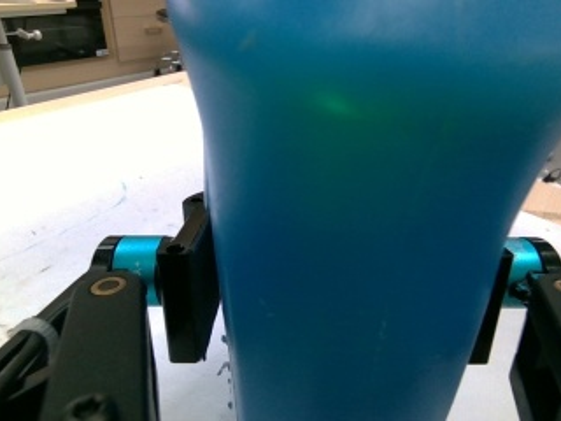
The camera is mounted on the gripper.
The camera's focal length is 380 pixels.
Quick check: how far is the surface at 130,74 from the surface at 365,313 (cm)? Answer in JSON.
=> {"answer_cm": 299.8}
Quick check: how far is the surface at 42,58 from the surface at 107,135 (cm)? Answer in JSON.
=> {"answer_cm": 237.3}
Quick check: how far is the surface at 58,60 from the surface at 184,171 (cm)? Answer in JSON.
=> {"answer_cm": 249.8}
